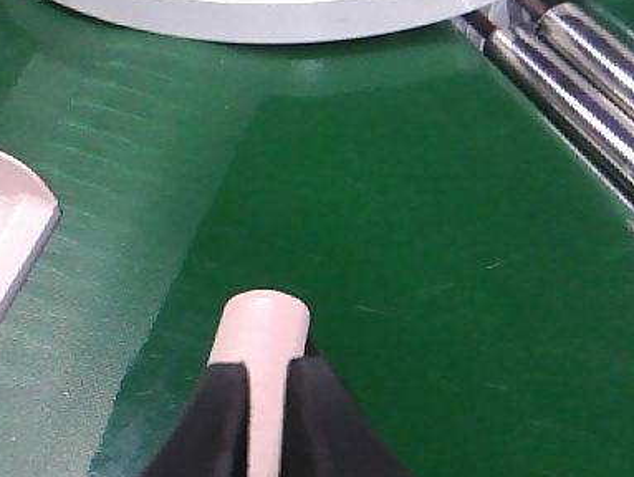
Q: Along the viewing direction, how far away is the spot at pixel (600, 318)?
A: 40.6 cm
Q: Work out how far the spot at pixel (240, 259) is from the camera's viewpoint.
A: 42.9 cm
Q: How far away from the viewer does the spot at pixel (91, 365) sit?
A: 38.8 cm
